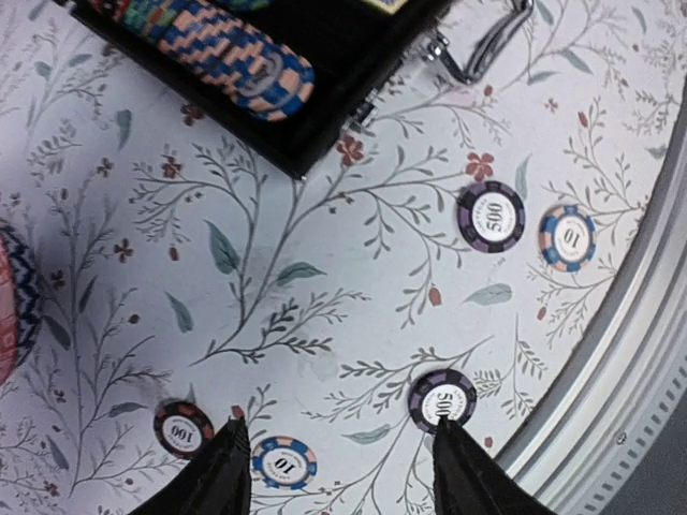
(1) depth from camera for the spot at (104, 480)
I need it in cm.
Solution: About 20.0 centimeters
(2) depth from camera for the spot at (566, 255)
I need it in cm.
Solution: About 19.2 centimeters
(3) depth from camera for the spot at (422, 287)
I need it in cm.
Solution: About 19.5 centimeters
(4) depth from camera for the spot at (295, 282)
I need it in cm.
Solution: About 19.5 centimeters
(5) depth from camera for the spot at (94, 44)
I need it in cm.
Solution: About 19.1 centimeters
